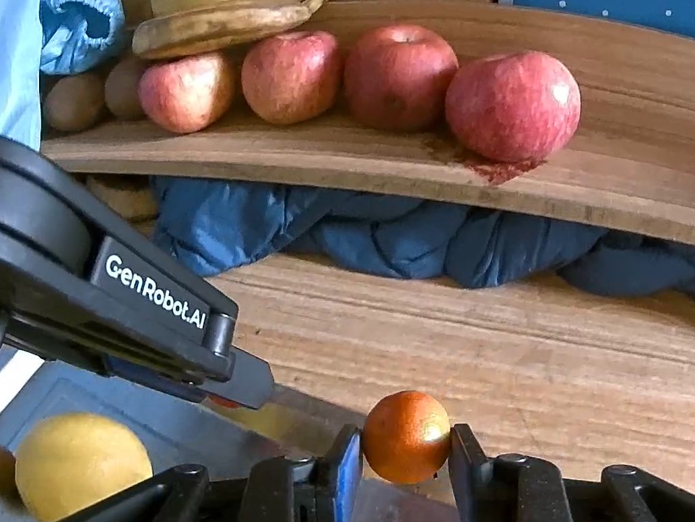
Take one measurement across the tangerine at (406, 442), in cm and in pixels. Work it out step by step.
Real size ≈ 2.7 cm
Opposite edges: (406, 390), (406, 485)
Size in the image = 485 − 390 = 95 px
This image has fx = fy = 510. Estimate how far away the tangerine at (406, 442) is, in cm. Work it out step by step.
Distance = focal length × real size ÷ size in the image = 510 × 2.7 ÷ 95 = 14.5 cm
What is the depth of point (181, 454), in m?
0.21
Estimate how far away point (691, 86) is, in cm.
25.4
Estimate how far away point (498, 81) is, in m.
0.22
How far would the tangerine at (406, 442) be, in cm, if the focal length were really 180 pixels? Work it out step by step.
Distance = focal length × real size ÷ size in the image = 180 × 2.7 ÷ 95 = 5.1 cm
